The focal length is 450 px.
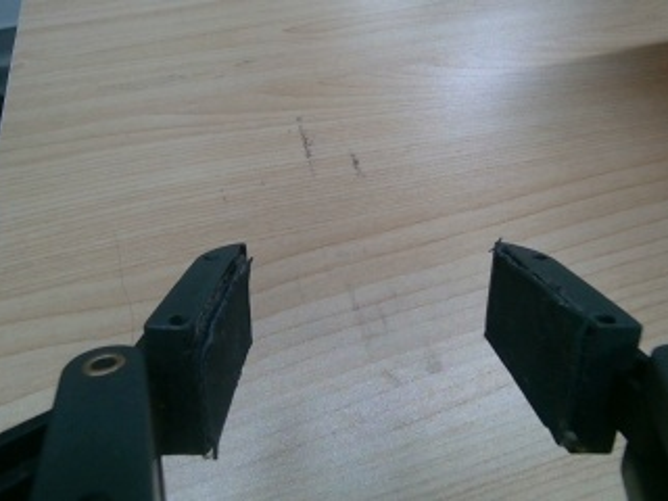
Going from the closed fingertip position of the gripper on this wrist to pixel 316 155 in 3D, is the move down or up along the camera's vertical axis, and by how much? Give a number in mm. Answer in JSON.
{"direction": "up", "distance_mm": 57}

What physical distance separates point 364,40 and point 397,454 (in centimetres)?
24.2

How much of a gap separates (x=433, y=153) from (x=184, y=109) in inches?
5.44

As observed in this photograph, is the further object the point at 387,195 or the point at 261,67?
the point at 261,67

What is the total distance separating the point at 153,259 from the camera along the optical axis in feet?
0.636

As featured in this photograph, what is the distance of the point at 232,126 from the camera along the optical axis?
0.244m

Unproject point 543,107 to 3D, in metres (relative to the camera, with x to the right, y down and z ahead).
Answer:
(0.118, -0.080, 0.256)

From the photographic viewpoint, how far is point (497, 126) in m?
0.247

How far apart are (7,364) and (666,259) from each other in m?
0.271

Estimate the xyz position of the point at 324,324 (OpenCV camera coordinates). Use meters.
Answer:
(-0.004, 0.030, 0.183)

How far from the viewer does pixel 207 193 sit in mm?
218

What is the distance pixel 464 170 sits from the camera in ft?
0.755

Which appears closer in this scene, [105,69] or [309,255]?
[309,255]

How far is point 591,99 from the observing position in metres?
0.260

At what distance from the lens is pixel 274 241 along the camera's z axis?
0.204 metres

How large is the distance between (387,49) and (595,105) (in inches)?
4.94

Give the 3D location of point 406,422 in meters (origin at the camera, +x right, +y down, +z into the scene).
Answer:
(0.026, 0.062, 0.163)

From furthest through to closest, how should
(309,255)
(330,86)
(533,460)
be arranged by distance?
(330,86)
(309,255)
(533,460)

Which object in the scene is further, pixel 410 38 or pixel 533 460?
pixel 410 38

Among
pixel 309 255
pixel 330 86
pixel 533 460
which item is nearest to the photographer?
pixel 533 460

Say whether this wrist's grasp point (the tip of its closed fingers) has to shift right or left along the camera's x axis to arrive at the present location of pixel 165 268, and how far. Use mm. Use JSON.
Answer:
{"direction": "left", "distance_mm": 79}

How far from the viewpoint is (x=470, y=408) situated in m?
0.167

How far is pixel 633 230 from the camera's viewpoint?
0.691 feet

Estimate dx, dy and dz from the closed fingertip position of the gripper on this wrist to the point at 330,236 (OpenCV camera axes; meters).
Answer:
(-0.009, -0.014, 0.093)

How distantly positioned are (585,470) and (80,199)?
23.5 centimetres

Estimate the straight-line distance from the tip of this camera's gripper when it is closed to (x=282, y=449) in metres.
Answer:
0.077

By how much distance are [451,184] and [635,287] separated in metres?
0.091
